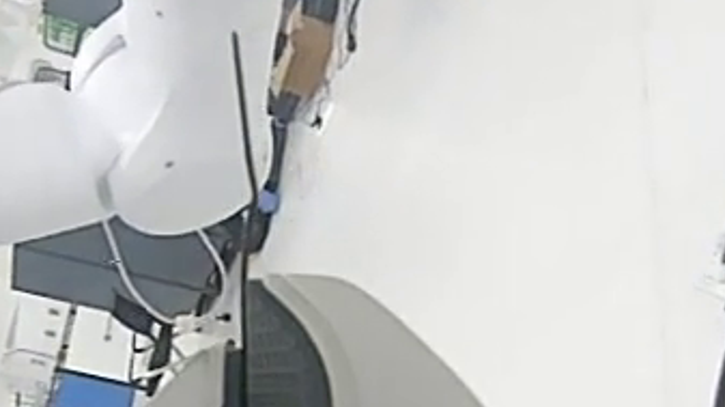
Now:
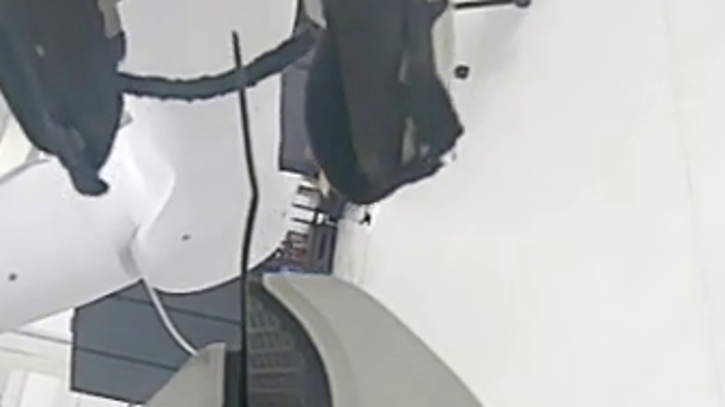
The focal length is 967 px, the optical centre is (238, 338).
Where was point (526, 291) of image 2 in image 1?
[475, 200]
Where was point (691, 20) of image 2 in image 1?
out of view
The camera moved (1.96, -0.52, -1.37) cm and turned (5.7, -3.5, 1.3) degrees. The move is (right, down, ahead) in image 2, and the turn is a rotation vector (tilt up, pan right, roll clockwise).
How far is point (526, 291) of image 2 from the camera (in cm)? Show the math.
Same point in image 1: (475, 200)
Lens distortion: small
Without the rotation = (475, 200) rotated by (-5.7, 3.5, -1.3) degrees = (534, 290)
Disparity in x = 534 - 526 = 8 px, too small to triangulate
Estimated depth ≈ 279.0 cm
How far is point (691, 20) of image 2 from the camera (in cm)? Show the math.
Same point in image 1: out of view, so can't triangulate
Estimated depth ≈ 214.9 cm
